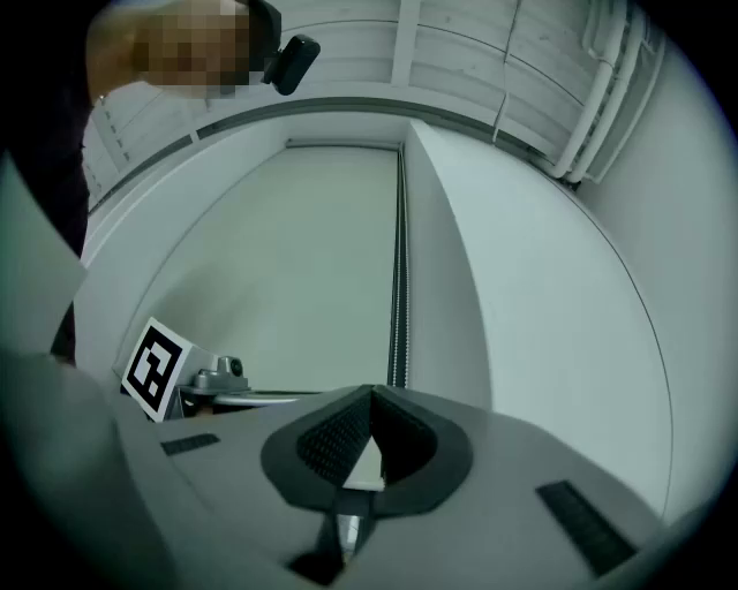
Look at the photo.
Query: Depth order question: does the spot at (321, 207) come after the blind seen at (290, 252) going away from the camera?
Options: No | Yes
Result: Yes
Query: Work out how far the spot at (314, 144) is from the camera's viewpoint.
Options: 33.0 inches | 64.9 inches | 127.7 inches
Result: 33.0 inches
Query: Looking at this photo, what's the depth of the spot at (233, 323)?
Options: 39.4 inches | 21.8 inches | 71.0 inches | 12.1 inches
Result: 12.1 inches
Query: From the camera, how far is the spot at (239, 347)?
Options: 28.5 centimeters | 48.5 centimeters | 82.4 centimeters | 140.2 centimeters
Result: 28.5 centimeters
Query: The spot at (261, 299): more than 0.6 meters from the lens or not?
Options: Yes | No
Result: No
